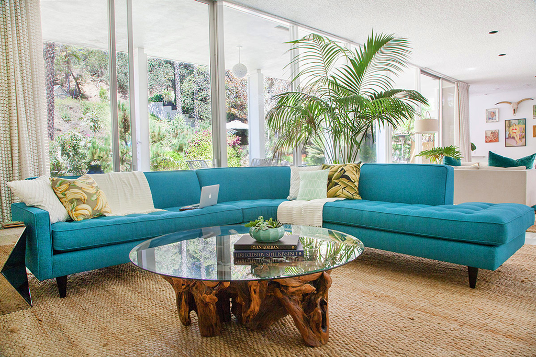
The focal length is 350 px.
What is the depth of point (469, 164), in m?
5.18
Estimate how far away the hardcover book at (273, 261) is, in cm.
147.2
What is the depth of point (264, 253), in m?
1.54
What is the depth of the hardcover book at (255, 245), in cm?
158.1
